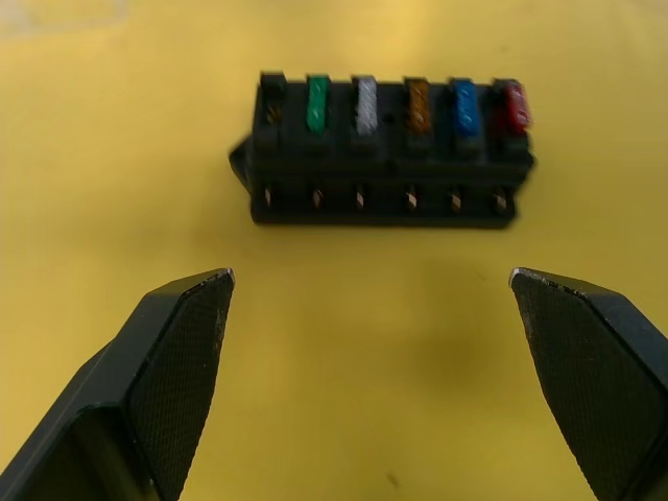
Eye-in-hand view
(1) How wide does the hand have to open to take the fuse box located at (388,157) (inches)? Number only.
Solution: 1.9
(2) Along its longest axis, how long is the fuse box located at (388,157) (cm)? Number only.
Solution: 10.1
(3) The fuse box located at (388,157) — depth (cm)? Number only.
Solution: 12.7
